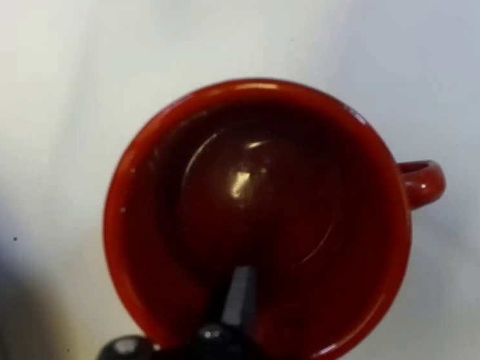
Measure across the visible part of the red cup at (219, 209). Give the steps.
True size ≈ 9.2 cm
Edges: (118, 163), (397, 291)
Size in pixels = √((397 - 118)² + (291 - 163)²) = 307 px
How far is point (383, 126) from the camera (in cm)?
21.6
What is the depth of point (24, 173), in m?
0.21
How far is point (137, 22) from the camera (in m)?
0.20
